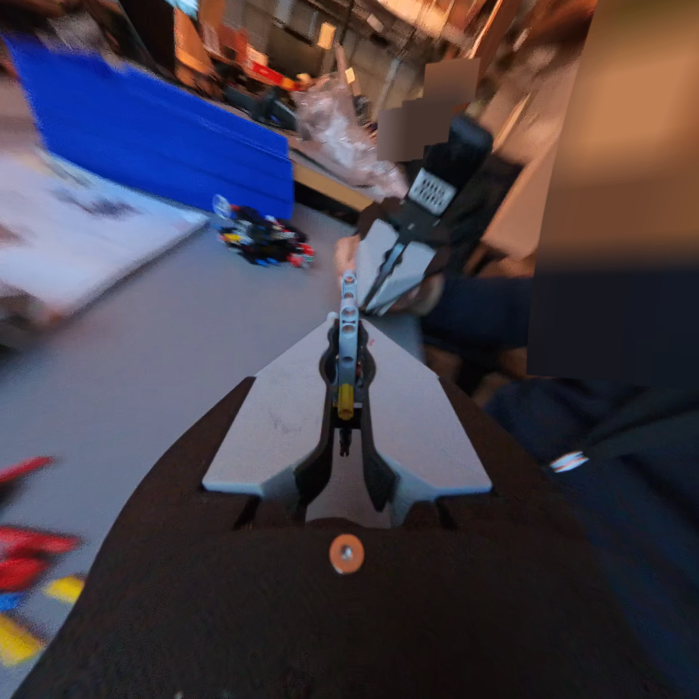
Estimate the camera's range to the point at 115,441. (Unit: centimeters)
15.8 centimeters

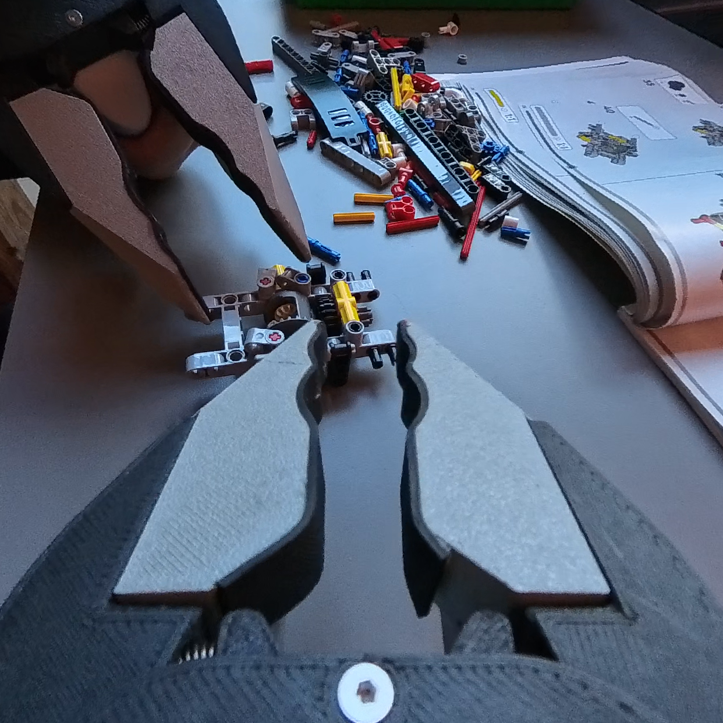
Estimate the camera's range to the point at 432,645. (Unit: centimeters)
14.9 centimeters

